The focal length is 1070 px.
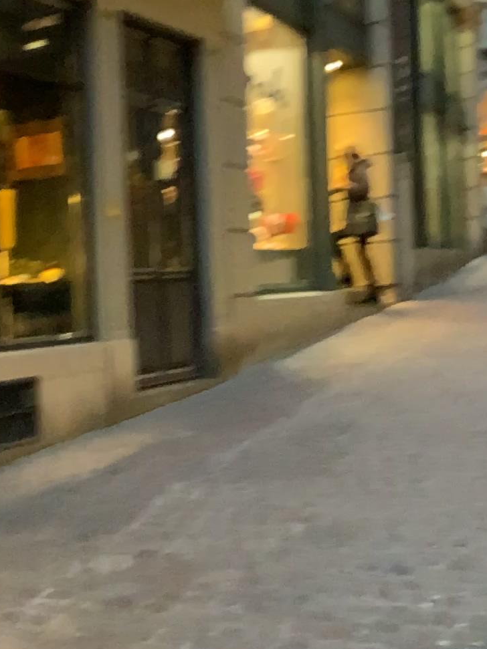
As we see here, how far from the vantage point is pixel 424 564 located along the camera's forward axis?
11.9 feet

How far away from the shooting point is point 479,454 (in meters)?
4.86

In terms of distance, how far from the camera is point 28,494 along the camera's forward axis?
15.1 feet

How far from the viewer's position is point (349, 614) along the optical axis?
10.7ft

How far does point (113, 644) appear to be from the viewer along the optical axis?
10.1ft

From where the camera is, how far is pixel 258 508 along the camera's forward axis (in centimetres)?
429

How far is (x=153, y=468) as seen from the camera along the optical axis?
492 cm
